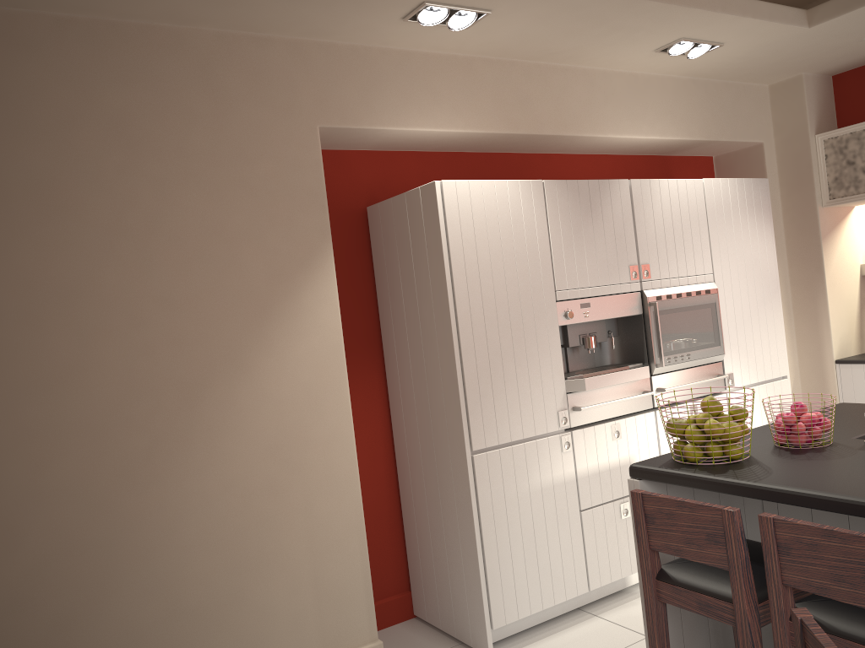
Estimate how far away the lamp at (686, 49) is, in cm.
429.5
